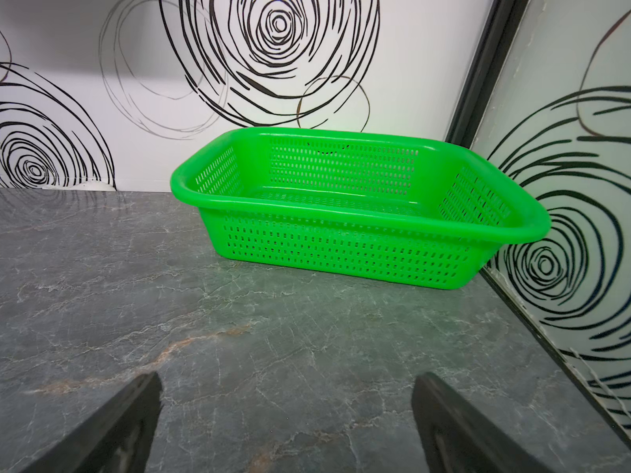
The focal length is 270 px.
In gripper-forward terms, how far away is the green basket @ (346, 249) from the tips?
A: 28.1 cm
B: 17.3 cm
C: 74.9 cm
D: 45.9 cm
B
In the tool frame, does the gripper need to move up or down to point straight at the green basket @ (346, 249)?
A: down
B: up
A
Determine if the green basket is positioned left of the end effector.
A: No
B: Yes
A
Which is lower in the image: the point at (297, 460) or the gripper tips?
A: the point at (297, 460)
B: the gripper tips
A
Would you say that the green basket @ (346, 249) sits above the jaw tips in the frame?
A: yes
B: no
A
